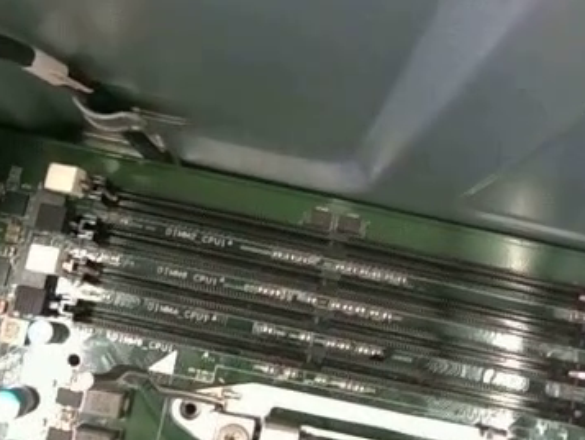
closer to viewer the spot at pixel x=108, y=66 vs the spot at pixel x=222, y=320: spot at pixel x=108, y=66
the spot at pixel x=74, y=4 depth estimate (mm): 111
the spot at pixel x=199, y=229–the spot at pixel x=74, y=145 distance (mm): 41
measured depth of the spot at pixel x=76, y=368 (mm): 166
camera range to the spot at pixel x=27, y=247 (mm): 171
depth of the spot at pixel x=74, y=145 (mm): 177
